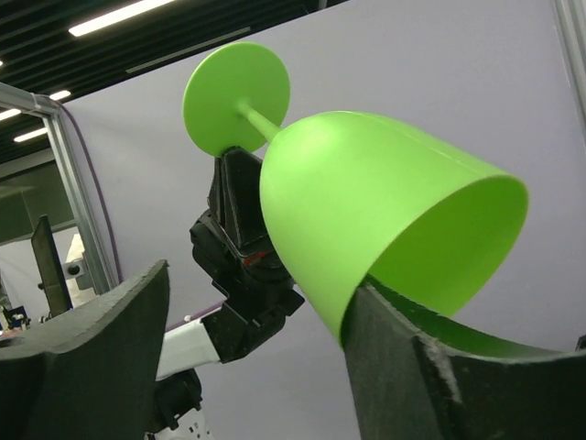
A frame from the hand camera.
Operator: Find the distance between the bowl at pixel (364,192) and the camera.
Robot: Around 4.8 inches.
Operator: Out of the point at (465,198) and the point at (92,64), which one is the farther away?
Robot: My answer is the point at (92,64).
Operator: Which has the lower depth value, the point at (575,321) or the point at (437,390)?
Robot: The point at (437,390), I think.
Operator: Does the point at (568,270) or the point at (34,308) sit farther from the camera?
Robot: The point at (34,308) is further.
Operator: what's the real distance the bowl at pixel (364,192) to the point at (465,198)
Robot: They're about 2.1 inches apart.
